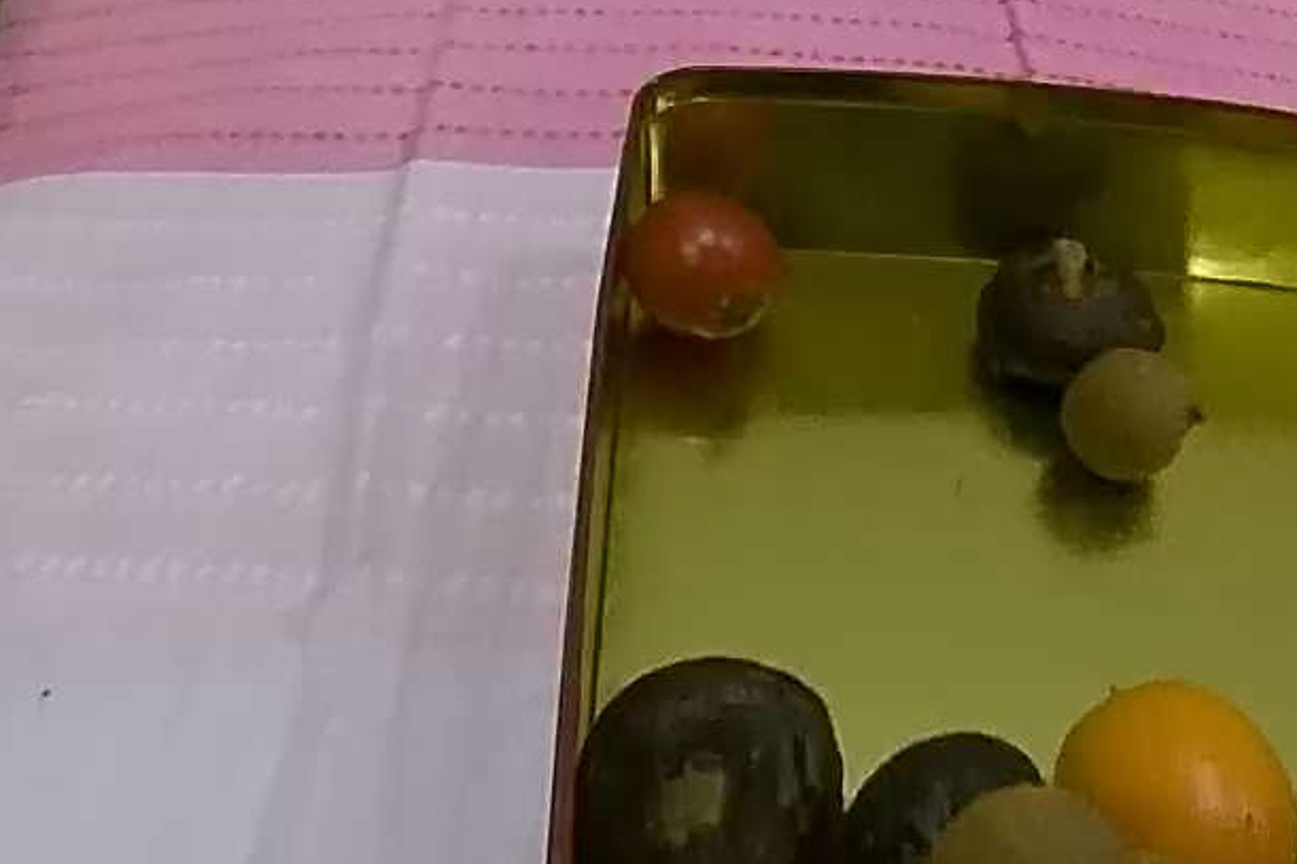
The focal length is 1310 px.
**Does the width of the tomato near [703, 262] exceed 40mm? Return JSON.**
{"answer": false}

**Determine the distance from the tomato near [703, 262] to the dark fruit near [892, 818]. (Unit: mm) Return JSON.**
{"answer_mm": 124}

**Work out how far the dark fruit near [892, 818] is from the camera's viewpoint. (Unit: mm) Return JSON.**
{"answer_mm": 162}

